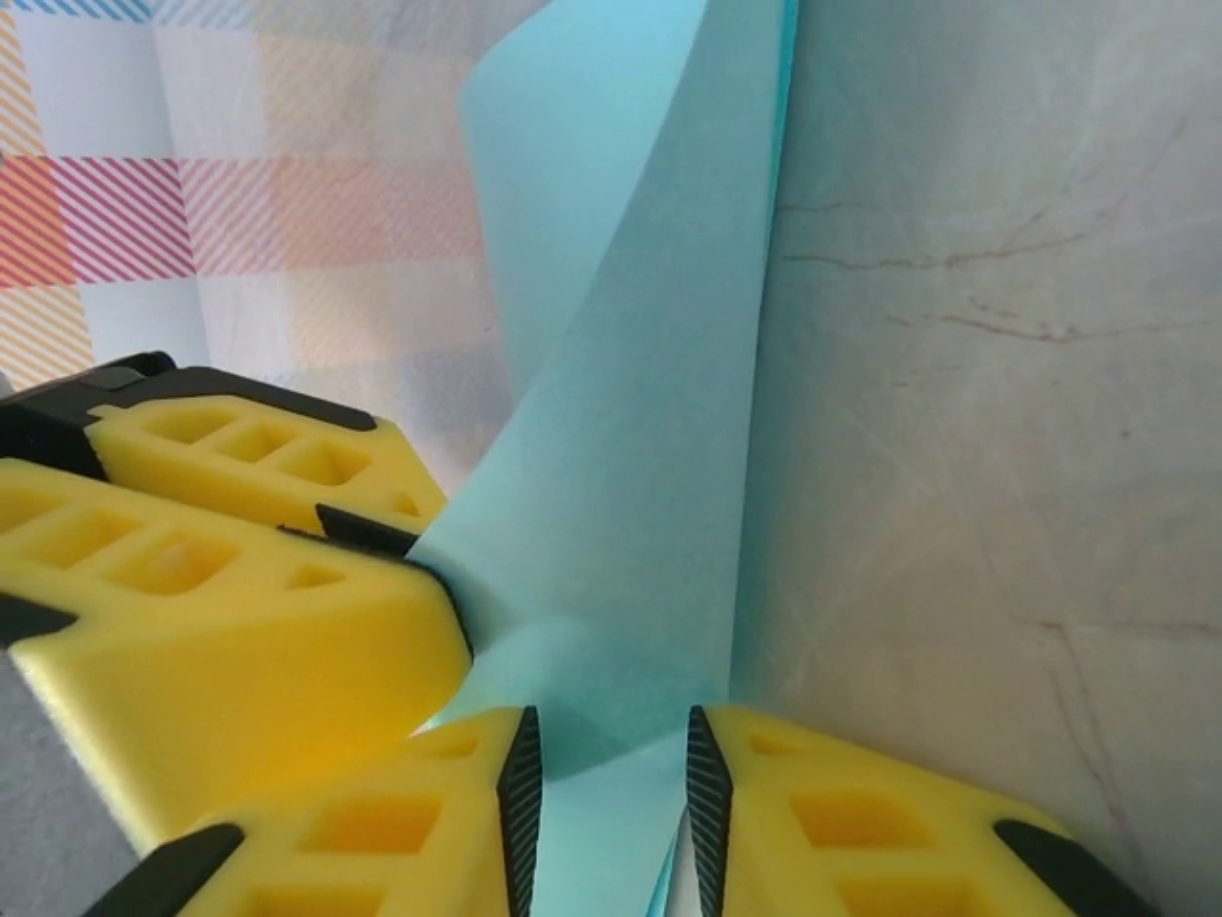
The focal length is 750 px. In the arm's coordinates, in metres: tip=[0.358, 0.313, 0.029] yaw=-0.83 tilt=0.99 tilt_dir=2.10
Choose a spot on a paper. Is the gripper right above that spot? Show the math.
Paper: at (621, 119)
Where the gripper would land: (654, 726)
Gap right in the picture ≈ -0.015 m
Gap up in the picture ≈ 0.074 m
Picture right, in the arm's axes = (cos(yaw), sin(yaw)) = (cos(-0.83), sin(-0.83)) = (0.675, -0.738)
Picture up, in the arm's axes = (-sin(yaw), cos(yaw)) = (0.738, 0.675)
Move = gap right × picture right + gap up × picture up = -0.015 × (0.675, -0.738) + 0.074 × (0.738, 0.675) = (0.044, 0.061) m
Goal = tip + move = (0.358, 0.313) + (0.044, 0.061) = (0.402, 0.374) m
Distance to move = √(0.044² + 0.061²) = 0.075 m
Lined up (within 0.02 m)? 0.075 ≥ 0.02, so no
